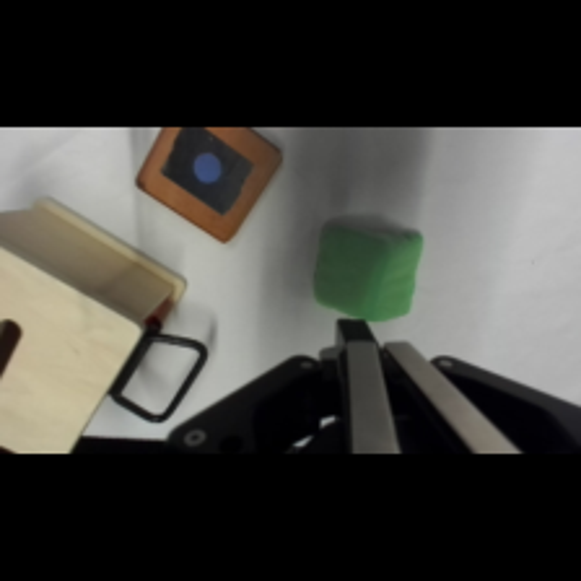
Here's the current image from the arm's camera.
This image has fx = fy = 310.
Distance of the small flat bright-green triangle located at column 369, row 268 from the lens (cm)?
Somewhere near 27.7 cm.

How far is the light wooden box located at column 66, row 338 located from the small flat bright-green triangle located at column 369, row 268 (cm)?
24.2 cm

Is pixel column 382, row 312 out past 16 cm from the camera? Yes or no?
Yes

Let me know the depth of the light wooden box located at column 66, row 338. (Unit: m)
The camera is 0.223 m from the light wooden box located at column 66, row 338.

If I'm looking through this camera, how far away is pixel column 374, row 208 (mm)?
The depth is 303 mm.

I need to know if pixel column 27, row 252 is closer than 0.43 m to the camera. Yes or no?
Yes

